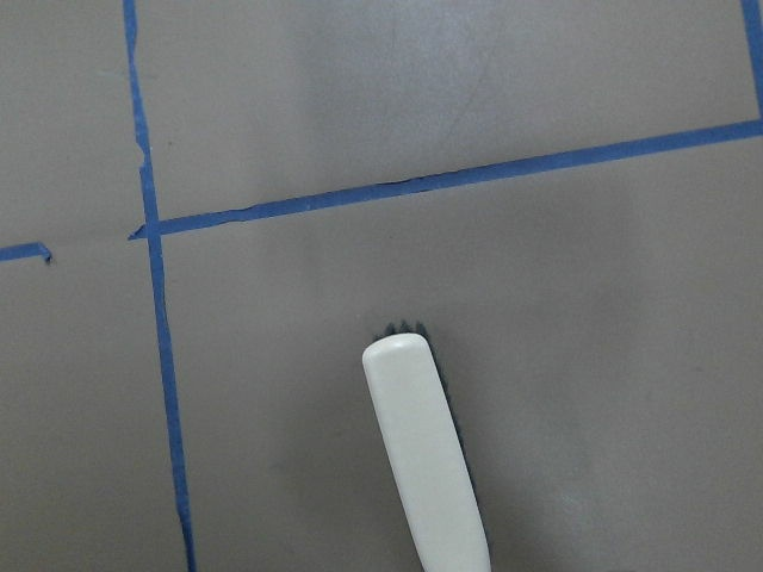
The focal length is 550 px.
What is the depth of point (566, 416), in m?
0.34
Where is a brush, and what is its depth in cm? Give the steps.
Position in the image: (423, 466)
Opposite edges: (389, 462), (462, 441)
Size in pixels = sqrt((462 - 389)**2 + (462 - 441)**2) = 76 px
Physical size ~ 4.1 cm
Distance = focal length * physical size / size in pixels = 550 * 4.1 / 76 = 29.7 cm
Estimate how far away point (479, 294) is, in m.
0.35
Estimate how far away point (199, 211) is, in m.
0.38
